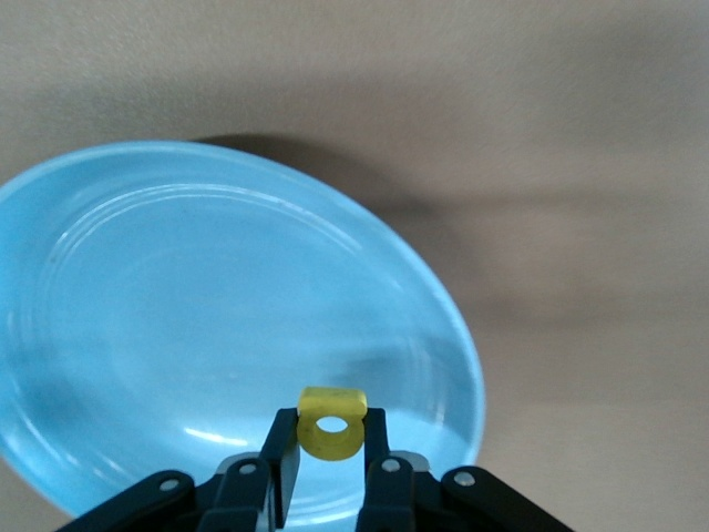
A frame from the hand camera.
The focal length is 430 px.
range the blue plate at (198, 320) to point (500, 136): 12.6 cm
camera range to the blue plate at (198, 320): 16.5 cm
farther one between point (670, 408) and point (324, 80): point (670, 408)
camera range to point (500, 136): 13.3 cm
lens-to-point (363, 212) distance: 12.2 cm
